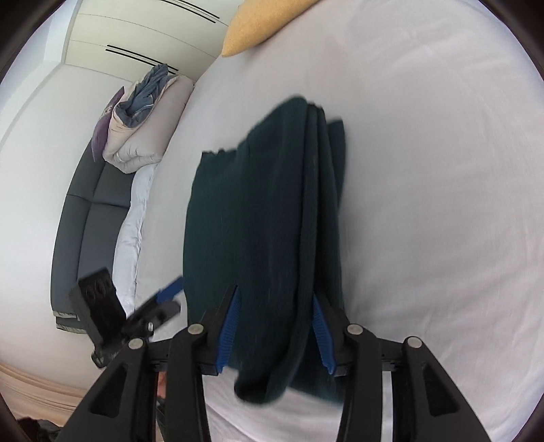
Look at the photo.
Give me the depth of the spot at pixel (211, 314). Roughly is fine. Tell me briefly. Looks like 3 in.
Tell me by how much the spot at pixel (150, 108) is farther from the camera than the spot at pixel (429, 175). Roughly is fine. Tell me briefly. Something like 32 in.
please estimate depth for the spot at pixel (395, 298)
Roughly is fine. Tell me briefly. The spot at pixel (395, 298) sits about 4 in away.
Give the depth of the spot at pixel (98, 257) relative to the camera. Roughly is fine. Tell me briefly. I'd say 45 in.
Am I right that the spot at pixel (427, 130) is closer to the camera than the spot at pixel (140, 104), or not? yes
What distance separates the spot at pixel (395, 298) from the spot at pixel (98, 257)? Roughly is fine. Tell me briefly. They're about 69 in apart.
